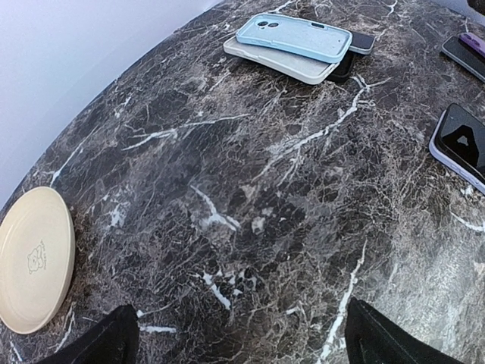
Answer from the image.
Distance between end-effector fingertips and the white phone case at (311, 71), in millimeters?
Around 273 mm
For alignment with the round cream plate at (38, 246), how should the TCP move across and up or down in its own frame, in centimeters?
27.1 cm left, 10.3 cm down
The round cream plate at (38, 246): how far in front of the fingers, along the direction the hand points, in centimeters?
Around 15.2 cm
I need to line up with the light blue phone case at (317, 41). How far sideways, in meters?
0.099 m right
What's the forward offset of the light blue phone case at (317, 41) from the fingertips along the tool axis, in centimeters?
Around 27.4 cm
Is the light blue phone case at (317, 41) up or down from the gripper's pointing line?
Up
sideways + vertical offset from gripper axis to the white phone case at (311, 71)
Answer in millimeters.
83 mm right, 93 mm up
